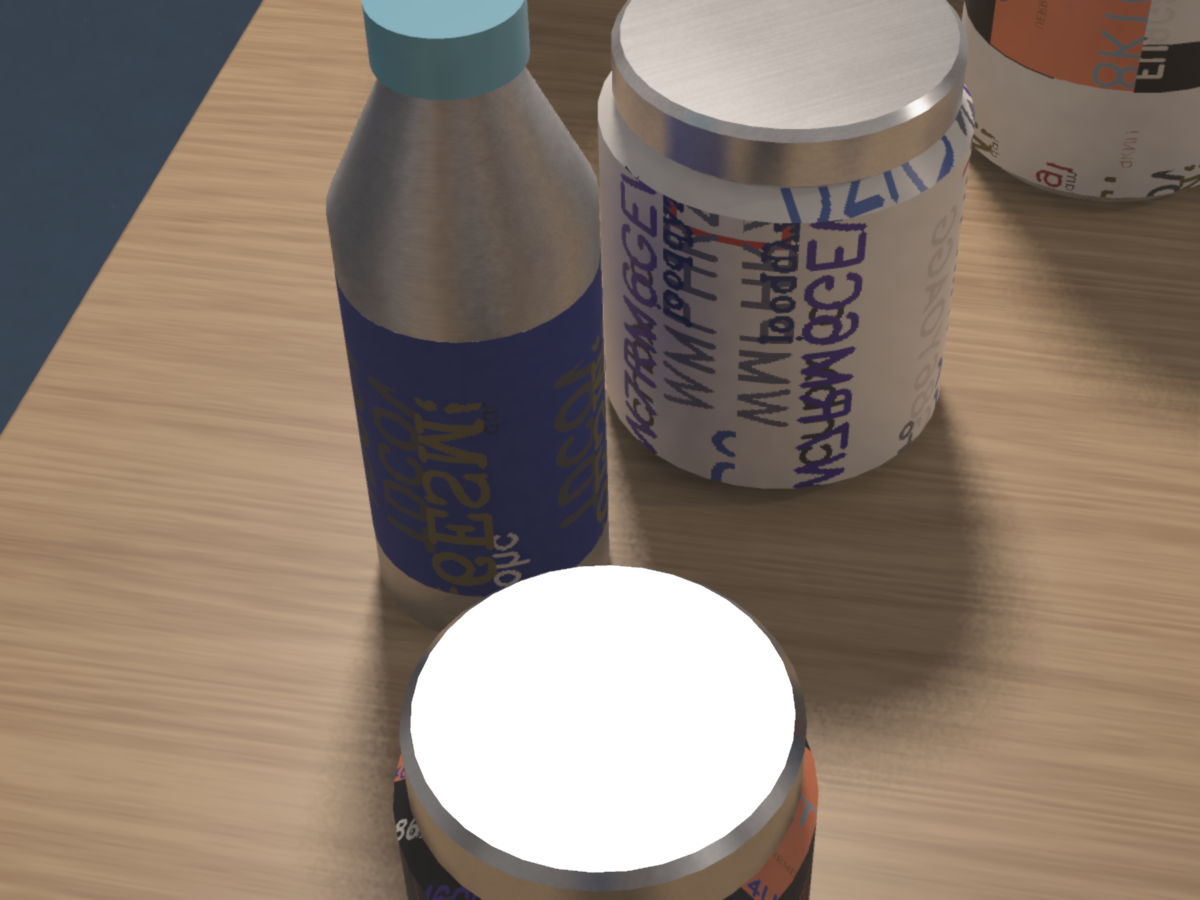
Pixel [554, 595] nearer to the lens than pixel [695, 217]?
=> Yep
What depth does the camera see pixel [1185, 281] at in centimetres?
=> Approximately 52.5 cm
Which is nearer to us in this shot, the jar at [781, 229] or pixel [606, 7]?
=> The jar at [781, 229]
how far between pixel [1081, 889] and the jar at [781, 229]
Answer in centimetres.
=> Approximately 14.8 cm
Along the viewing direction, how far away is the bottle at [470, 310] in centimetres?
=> Approximately 37.4 cm
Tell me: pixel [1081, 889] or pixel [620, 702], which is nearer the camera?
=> Pixel [620, 702]
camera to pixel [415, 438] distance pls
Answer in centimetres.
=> Approximately 40.1 cm
